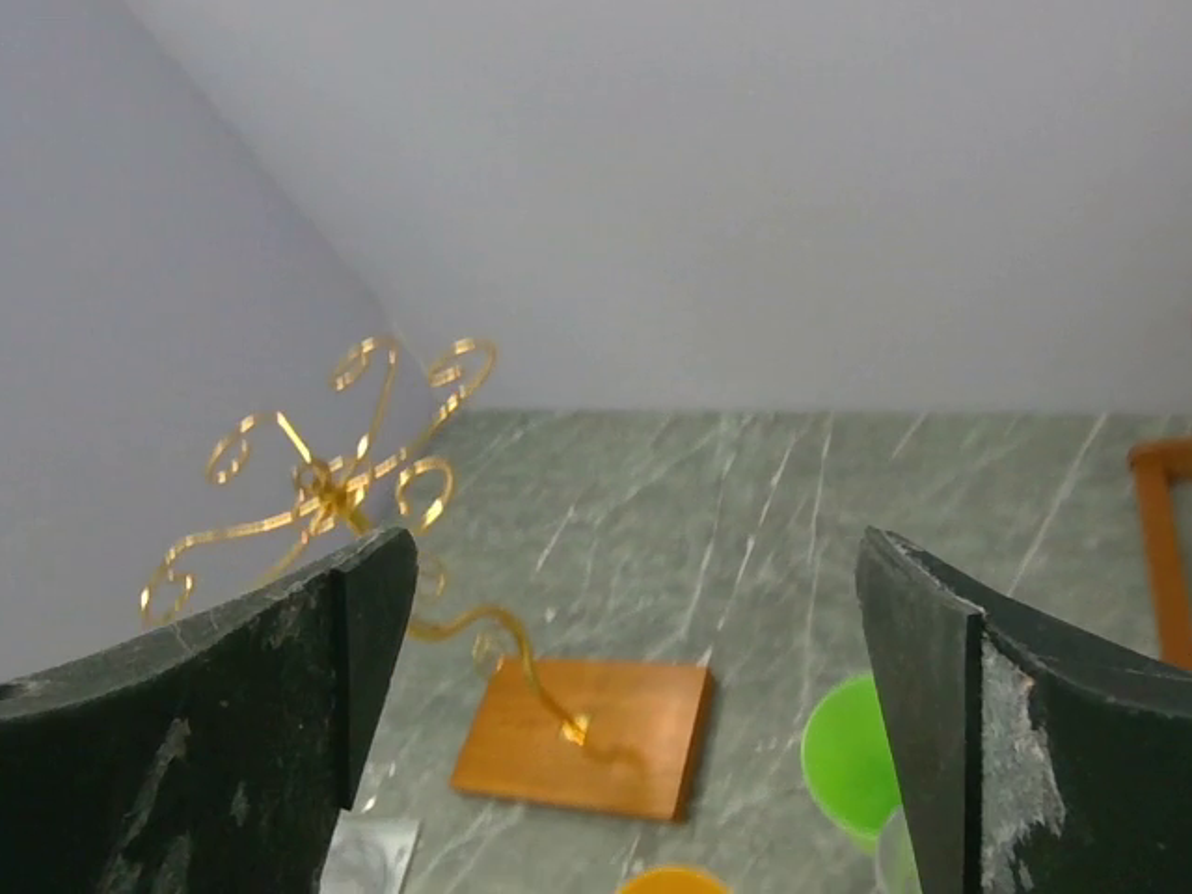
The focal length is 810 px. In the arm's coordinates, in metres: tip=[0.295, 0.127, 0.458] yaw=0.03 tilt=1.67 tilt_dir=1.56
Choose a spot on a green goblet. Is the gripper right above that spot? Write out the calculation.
Green goblet: at (850, 757)
Going straight down, the gripper lands: below the picture
Gap right in the picture: about -0.023 m
Gap up in the picture: about 0.100 m
Picture right, in the arm's axes = (cos(yaw), sin(yaw)) = (cos(0.03), sin(0.03)) = (1.000, 0.030)
Picture up, in the arm's axes = (-sin(yaw), cos(yaw)) = (-0.030, 1.000)
Move = gap right * picture right + gap up * picture up = -0.023 * (1.000, 0.030) + 0.100 * (-0.030, 1.000) = (-0.026, 0.099) m
New position = tip + move = (0.295, 0.127) + (-0.026, 0.099) = (0.269, 0.226) m
Length of the move = sqrt((-0.026)^2 + 0.099^2) = 0.102 m
Lined up (within 0.02 m)? 0.102 >= 0.02, so no
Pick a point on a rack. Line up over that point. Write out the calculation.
Rack: at (338, 488)
Going straight down, the gripper lands: below the picture
Gap right in the picture: about -0.256 m
Gap up in the picture: about 0.220 m
Picture right, in the arm's axes = (cos(yaw), sin(yaw)) = (cos(0.03), sin(0.03)) = (1.000, 0.030)
Picture up, in the arm's axes = (-sin(yaw), cos(yaw)) = (-0.030, 1.000)
Move = gap right * picture right + gap up * picture up = -0.256 * (1.000, 0.030) + 0.220 * (-0.030, 1.000) = (-0.263, 0.212) m
New position = tip + move = (0.295, 0.127) + (-0.263, 0.212) = (0.032, 0.339) m
Length of the move = sqrt((-0.263)^2 + 0.212^2) = 0.338 m
Lined up already (within 0.02 m)? 0.338 >= 0.02, so no
